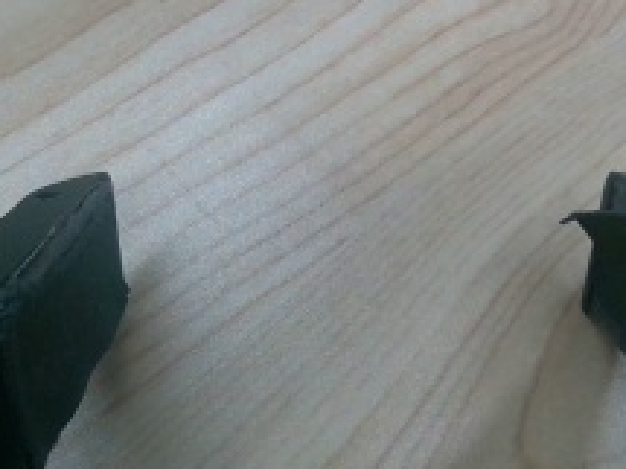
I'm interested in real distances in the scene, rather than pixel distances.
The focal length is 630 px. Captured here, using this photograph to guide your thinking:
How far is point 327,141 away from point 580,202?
0.049 meters

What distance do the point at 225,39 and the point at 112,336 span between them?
0.067 m

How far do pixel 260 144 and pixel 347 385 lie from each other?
0.158 ft

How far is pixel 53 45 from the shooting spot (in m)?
0.129

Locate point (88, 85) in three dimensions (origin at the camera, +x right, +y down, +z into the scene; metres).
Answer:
(-0.045, -0.030, 0.126)

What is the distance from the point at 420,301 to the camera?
109 millimetres

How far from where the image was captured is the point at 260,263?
11.2 centimetres

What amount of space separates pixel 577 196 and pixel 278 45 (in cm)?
6.6

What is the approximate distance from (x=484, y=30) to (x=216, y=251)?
0.073m

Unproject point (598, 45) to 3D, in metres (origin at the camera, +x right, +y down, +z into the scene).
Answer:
(0.060, -0.040, 0.132)

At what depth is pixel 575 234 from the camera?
11.5cm

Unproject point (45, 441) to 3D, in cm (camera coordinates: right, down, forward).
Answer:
(-3.0, 2.3, 7.1)

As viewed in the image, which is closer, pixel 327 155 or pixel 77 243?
pixel 77 243

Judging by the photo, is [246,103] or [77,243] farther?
[246,103]

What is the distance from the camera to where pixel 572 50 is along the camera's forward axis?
131 mm

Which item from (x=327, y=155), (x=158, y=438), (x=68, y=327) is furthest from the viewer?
(x=327, y=155)

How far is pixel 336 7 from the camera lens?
0.440 feet

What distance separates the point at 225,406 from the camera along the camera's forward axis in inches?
4.01

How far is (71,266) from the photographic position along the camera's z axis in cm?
7.8

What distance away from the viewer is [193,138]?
0.121m

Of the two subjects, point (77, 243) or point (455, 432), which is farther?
point (455, 432)

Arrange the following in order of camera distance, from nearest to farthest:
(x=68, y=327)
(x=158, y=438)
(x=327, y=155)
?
(x=68, y=327), (x=158, y=438), (x=327, y=155)
